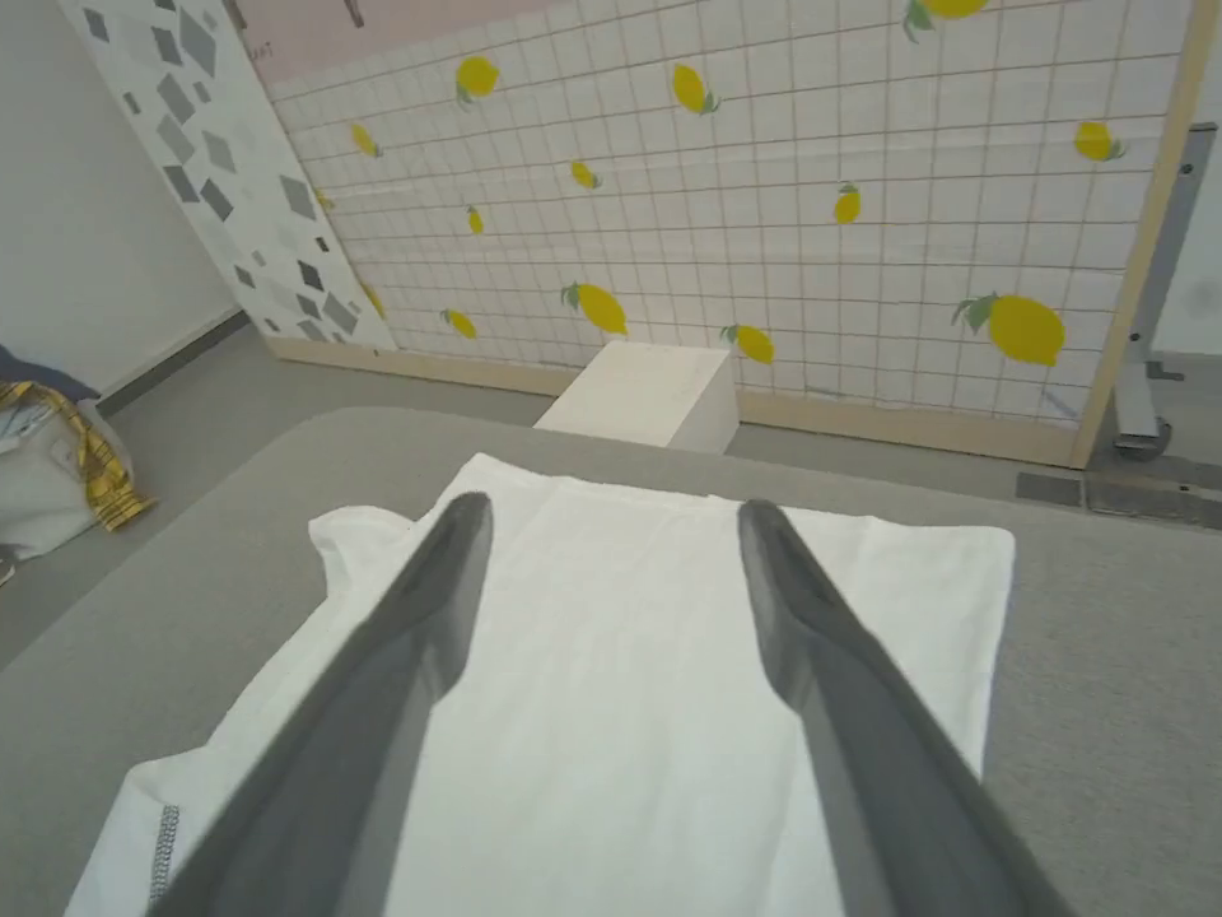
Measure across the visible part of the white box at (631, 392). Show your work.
Real size ≈ 25.4 cm
Endpoints: (569, 387), (736, 403)
Apparent size = sqrt((736 - 569)^2 + (403 - 387)^2) = 168 px
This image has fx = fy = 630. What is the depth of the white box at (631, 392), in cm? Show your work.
Distance from the camera = focal length * real size / apparent size = 630 * 25.4 / 168 = 95.2 cm
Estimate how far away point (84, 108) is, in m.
1.54
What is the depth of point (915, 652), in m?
0.29
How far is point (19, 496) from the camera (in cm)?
121.0
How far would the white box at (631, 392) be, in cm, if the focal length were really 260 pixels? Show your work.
Distance from the camera = focal length * real size / apparent size = 260 * 25.4 / 168 = 39.3 cm
